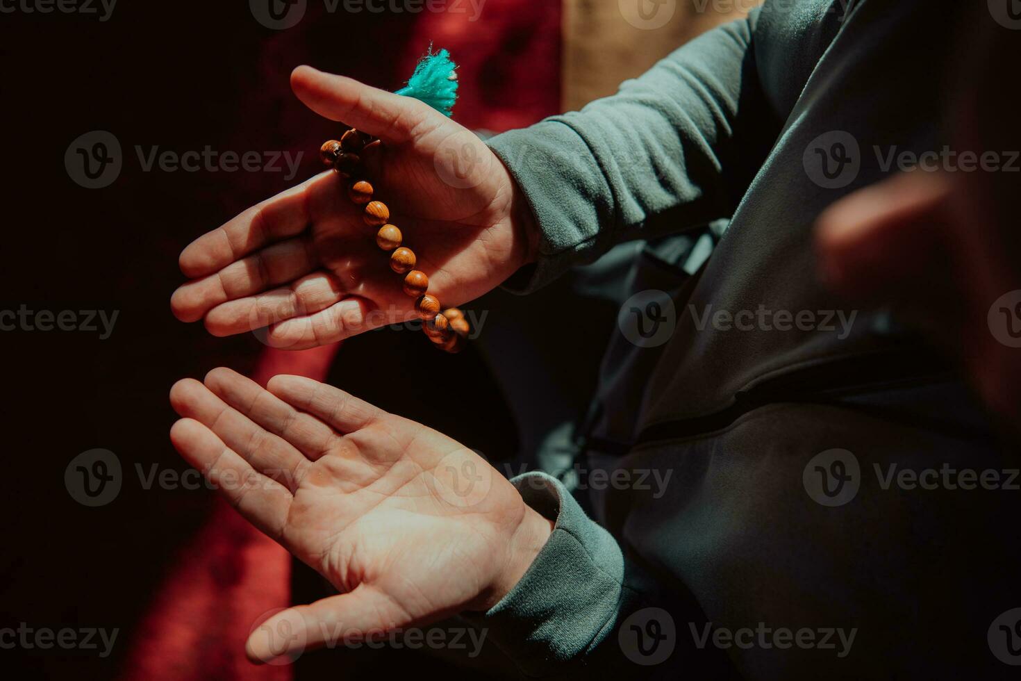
Seen from the camera, the turquoise tassel lies at a depth of 32.7 centimeters.
The distance from the camera to the prayer bead bracelet is 31.4 centimeters.
The distance from the camera to pixel (x=506, y=237) is 32.3 centimeters.
The 3D distance between the prayer bead bracelet at (x=391, y=239) and pixel (x=12, y=58) comes to 28.3 centimeters.
